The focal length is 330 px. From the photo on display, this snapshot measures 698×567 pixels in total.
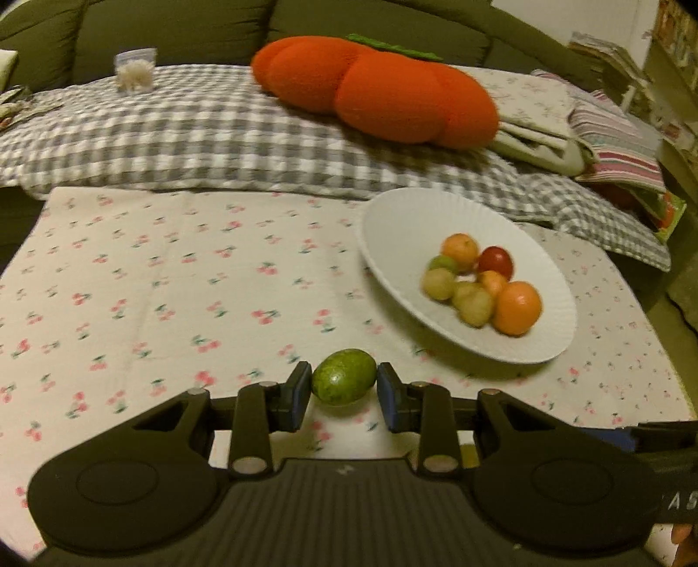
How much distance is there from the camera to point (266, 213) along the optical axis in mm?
302

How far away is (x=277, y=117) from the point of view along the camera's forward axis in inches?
13.05

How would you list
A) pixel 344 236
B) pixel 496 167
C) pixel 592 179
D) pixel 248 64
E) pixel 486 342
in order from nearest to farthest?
pixel 486 342
pixel 344 236
pixel 496 167
pixel 592 179
pixel 248 64

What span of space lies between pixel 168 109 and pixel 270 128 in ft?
0.435

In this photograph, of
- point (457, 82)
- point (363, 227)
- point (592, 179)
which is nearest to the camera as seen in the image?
point (363, 227)

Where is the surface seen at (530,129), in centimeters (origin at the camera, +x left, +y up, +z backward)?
(-35.5, 31.3, -48.9)

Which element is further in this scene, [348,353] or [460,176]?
[460,176]

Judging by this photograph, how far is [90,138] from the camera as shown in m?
0.256

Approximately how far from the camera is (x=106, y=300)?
195 mm

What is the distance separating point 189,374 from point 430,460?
0.533 feet

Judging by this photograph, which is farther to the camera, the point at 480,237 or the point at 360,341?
the point at 480,237

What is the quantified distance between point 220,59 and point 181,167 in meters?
0.548

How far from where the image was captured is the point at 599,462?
0.049 metres

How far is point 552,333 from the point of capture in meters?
0.225

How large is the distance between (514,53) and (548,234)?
72.7cm

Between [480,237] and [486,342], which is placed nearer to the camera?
[486,342]

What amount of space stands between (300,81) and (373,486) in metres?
0.371

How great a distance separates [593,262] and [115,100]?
75.9cm

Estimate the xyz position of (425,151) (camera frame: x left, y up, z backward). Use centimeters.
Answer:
(-10.4, 18.2, -38.0)

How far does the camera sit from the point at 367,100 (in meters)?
0.295

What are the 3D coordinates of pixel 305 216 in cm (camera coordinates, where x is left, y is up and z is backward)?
(3.8, 7.3, -30.5)

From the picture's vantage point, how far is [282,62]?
0.987 feet

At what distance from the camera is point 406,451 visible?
0.171 meters
